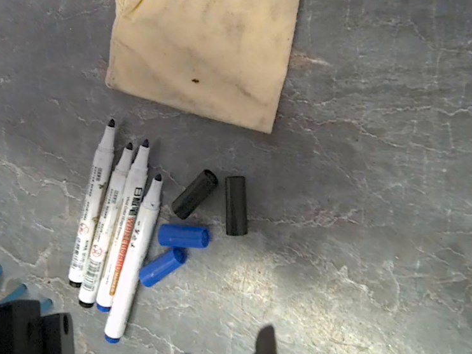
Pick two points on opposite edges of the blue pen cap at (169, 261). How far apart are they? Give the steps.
Actual span ≈ 3.8 cm
Edge pixels: (140, 281), (185, 251)
Span in pixels = √((185 − 140)² + (281 − 251)²) = 54 px
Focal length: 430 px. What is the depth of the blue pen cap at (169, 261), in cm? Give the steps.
Distance = focal length × actual span / span in pixels = 430 × 3.8 / 54 = 30.3 cm
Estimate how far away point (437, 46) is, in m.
0.223
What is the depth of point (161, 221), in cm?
30.3
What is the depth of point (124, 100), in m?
0.317
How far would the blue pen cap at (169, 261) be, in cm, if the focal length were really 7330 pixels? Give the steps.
Distance = focal length × actual span / span in pixels = 7330 × 3.8 / 54 = 515.8 cm
